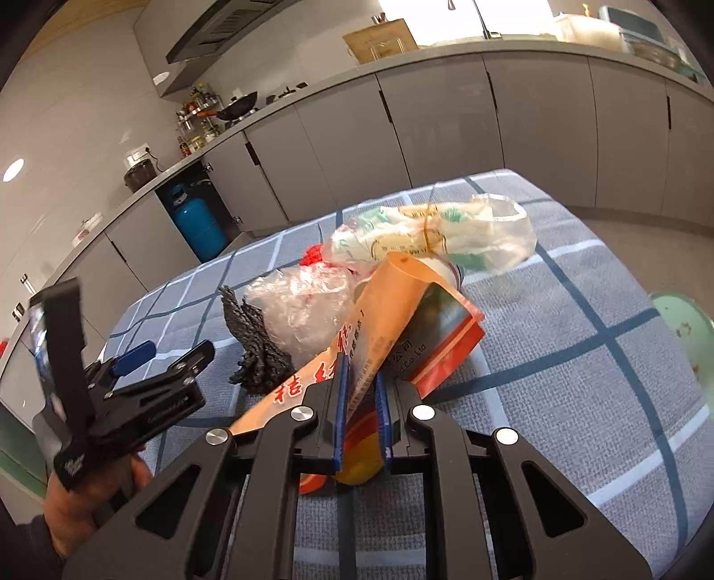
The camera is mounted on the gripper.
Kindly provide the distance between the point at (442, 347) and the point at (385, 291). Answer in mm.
~35 mm
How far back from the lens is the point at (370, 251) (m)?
~0.197 m
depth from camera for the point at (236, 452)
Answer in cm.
~6.4 cm
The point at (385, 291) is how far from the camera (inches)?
~4.2 in
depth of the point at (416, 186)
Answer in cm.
~115.6 cm
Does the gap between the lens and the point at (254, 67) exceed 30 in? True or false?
True
